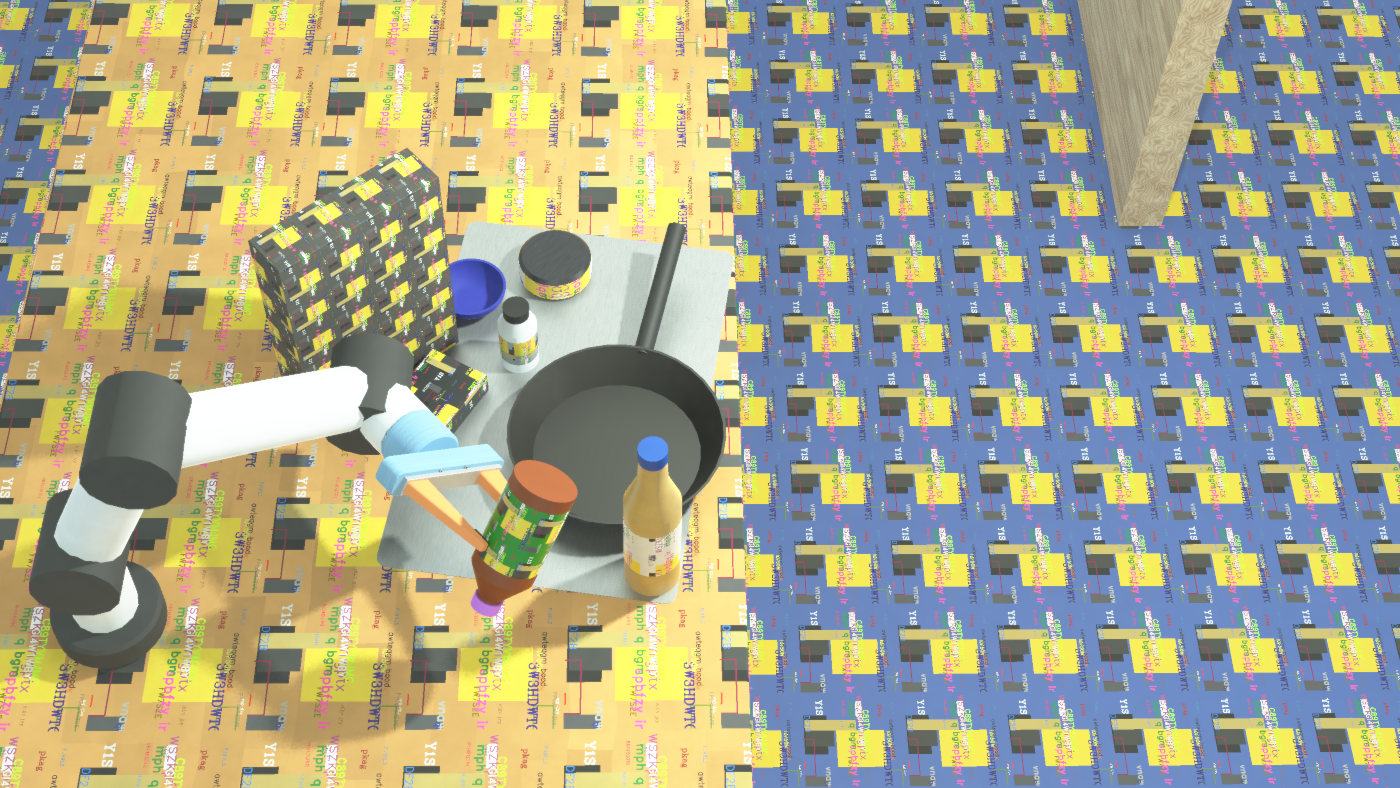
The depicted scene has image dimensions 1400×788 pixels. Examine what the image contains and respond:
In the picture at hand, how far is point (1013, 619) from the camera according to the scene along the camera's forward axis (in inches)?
126.29

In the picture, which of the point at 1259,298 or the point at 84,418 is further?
the point at 1259,298

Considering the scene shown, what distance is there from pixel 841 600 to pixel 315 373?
4.549ft

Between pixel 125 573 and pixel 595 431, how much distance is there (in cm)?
53.2

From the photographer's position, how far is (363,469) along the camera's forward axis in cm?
222.5

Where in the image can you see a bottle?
[652,523]

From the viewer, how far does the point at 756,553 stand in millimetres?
3269

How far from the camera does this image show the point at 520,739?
2.037 meters

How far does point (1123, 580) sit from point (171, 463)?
73.55 inches

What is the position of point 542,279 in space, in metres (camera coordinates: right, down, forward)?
(-0.183, -0.133, 2.344)

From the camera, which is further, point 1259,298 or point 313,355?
point 1259,298

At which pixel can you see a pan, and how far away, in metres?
[620,408], 2.276 metres

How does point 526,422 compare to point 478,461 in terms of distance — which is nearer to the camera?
point 478,461

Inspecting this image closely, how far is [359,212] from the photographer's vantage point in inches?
81.55

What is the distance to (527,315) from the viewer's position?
2.245 metres

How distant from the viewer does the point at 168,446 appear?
180.8cm

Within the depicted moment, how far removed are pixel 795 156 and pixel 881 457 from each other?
0.692 m

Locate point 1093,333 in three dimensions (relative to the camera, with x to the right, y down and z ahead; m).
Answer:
(0.692, -0.106, 3.552)

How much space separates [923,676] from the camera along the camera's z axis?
10.315ft
